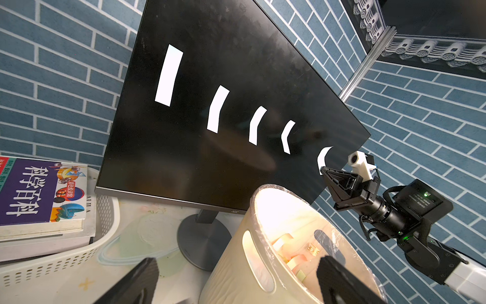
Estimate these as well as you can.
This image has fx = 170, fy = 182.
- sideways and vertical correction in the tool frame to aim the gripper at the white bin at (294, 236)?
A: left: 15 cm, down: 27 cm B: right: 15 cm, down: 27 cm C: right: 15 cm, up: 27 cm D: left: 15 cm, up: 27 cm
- B
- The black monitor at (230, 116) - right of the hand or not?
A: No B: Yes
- A
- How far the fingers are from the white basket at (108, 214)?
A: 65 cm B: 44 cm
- B
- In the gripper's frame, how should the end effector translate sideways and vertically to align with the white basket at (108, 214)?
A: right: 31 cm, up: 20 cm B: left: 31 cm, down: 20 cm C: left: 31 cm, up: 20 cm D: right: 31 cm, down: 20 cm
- B
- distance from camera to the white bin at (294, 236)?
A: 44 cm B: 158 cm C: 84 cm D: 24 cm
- A
